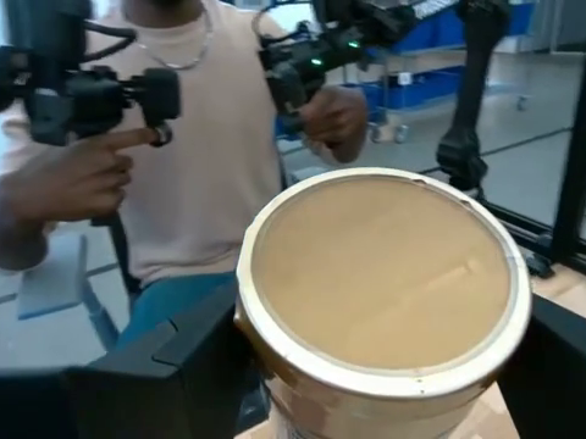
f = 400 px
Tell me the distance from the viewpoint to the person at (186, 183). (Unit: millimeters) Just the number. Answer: 693
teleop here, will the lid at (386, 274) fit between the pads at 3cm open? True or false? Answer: false
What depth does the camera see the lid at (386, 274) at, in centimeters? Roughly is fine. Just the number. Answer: 9
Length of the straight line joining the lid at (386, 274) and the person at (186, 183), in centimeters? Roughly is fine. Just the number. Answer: 67
